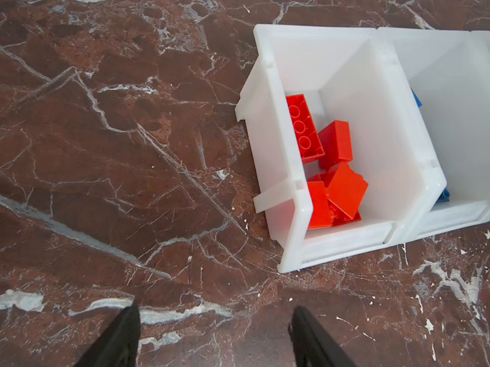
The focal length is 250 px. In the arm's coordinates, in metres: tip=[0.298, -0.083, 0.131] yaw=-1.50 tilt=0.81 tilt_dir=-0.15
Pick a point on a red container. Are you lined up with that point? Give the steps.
Red container: pixel (269, 72)
Going straight down, the gripper lands at: (180, 291)
Error right in the picture: about 0.054 m
Error up in the picture: about 0.149 m
Picture right, in the arm's axes = (cos(yaw), sin(yaw)) = (cos(-1.50), sin(-1.50)) = (0.071, -0.997)
Picture up, in the arm's axes = (-sin(yaw), cos(yaw)) = (0.997, 0.071)
Move = error right * picture right + error up * picture up = 0.054 * (0.071, -0.997) + 0.149 * (0.997, 0.071) = (0.152, -0.043) m
New position = tip + move = (0.298, -0.083) + (0.152, -0.043) = (0.450, -0.126) m
Length of the move = sqrt(0.152^2 + (-0.043)^2) = 0.158 m
Lined up (within 0.02 m)? 0.158 >= 0.02, so no
